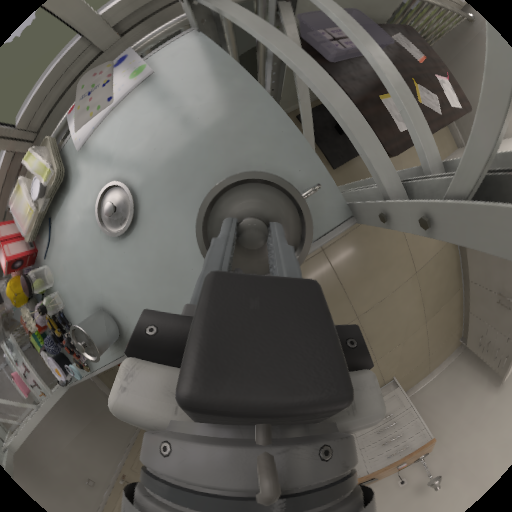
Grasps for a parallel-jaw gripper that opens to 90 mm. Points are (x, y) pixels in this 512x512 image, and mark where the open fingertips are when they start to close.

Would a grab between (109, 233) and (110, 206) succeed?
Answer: No

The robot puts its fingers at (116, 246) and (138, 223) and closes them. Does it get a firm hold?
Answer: No

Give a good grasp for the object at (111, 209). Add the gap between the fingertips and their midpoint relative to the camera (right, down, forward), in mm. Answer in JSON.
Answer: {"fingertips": [[114, 195], [114, 222]], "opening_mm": 45, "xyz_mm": [-234, -78, 264]}

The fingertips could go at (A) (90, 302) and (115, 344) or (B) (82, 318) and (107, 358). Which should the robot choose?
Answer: B

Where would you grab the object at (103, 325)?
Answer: [[75, 321], [103, 358]]

